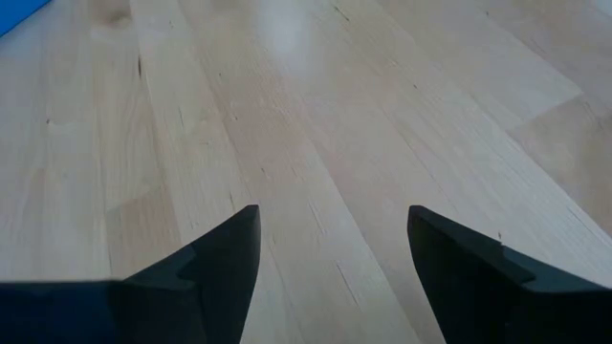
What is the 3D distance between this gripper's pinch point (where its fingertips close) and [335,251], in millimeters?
51

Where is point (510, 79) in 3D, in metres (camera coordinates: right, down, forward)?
(0.117, -0.052, 0.176)

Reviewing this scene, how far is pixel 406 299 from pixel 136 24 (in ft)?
1.062

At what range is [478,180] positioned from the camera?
0.509ft

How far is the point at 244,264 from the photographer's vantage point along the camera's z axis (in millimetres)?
83

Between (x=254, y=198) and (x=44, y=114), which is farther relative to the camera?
(x=44, y=114)

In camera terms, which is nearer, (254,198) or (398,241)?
(398,241)

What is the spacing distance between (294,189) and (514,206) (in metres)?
0.110

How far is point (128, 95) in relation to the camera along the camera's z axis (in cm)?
24.7

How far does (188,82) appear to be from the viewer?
0.237 metres

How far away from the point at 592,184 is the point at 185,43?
0.935ft

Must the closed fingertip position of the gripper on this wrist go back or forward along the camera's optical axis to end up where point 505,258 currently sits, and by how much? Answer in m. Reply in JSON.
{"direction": "back", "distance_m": 0.040}

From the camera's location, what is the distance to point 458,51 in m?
0.193

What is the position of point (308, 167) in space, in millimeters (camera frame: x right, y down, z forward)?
(2, -2, 180)

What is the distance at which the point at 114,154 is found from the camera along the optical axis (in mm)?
221

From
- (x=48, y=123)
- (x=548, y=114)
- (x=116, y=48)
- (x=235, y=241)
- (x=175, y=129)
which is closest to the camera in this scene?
(x=235, y=241)

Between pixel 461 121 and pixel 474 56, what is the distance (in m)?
0.049

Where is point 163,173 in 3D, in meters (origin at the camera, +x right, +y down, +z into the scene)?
(-0.093, 0.001, 0.203)

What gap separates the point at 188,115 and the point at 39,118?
5.81 inches

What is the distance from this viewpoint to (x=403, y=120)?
180 mm

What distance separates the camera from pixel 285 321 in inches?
5.76

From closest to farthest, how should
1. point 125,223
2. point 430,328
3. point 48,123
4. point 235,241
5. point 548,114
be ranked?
point 235,241
point 430,328
point 548,114
point 125,223
point 48,123

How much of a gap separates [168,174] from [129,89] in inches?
3.93

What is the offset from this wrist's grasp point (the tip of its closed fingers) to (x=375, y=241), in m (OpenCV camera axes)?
(0.024, 0.016, 0.044)

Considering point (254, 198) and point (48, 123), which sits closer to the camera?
point (254, 198)

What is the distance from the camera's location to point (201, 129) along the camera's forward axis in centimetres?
21.3

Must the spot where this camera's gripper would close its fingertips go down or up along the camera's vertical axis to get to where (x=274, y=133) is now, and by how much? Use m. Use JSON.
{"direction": "up", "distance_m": 0.043}
